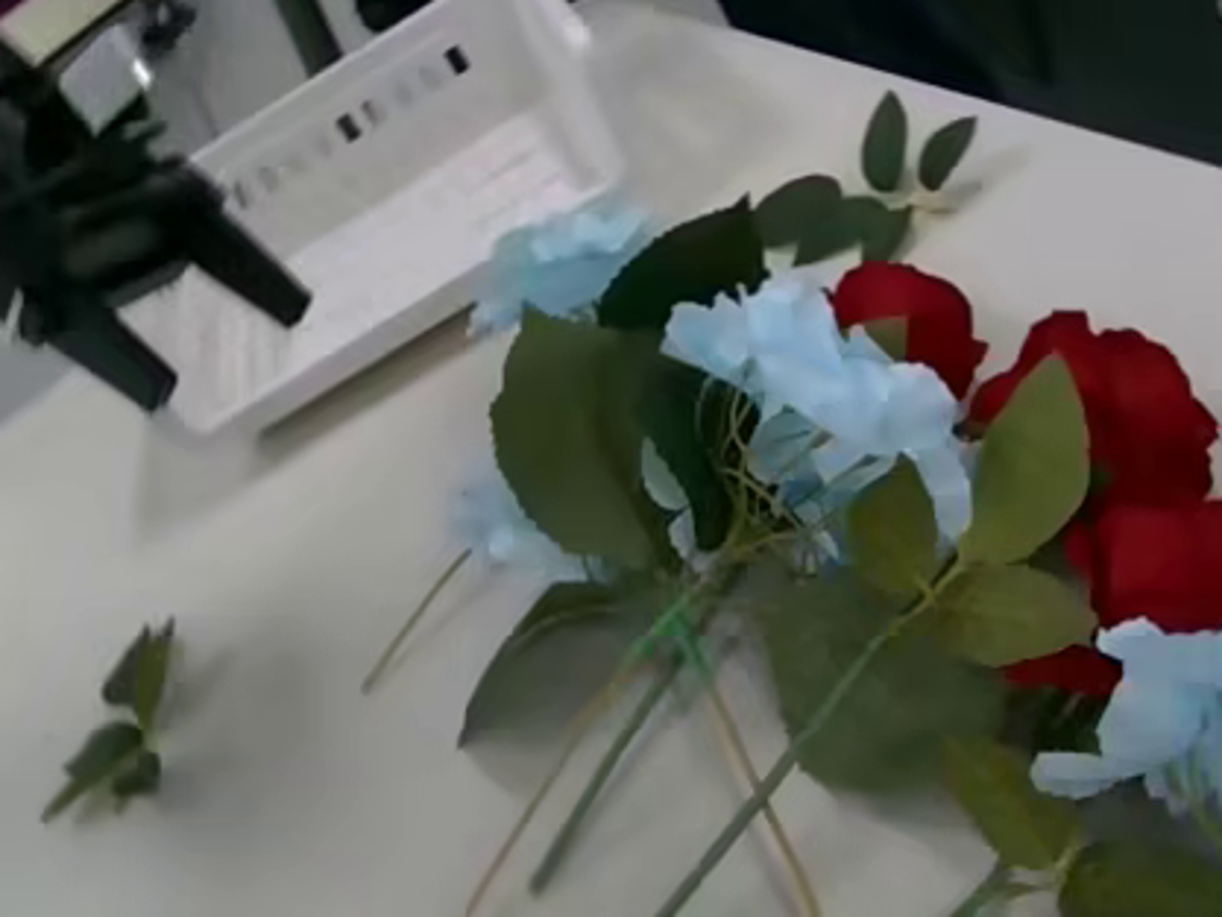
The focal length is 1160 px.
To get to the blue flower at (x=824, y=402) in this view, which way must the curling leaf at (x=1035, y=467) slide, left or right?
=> Left
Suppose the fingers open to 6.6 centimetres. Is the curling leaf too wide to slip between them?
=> No
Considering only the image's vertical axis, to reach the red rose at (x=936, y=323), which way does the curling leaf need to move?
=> Up
